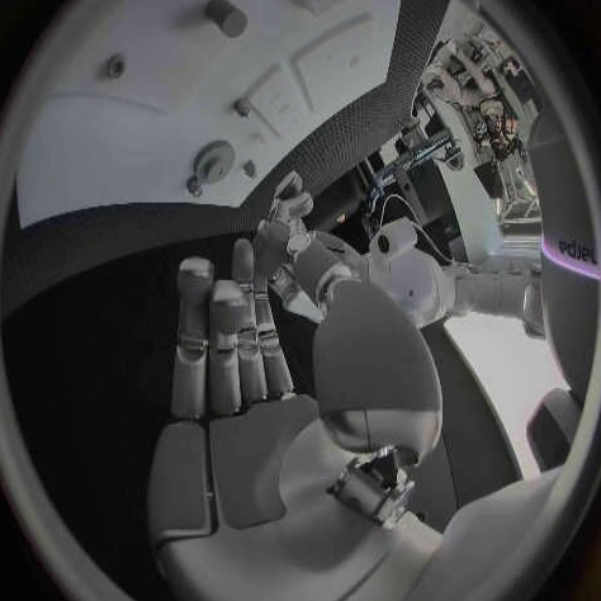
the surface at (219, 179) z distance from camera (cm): 20.1
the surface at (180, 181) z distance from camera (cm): 17.3
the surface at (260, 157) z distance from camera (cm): 24.9
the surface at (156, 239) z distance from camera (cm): 22.6
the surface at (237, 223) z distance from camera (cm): 43.3
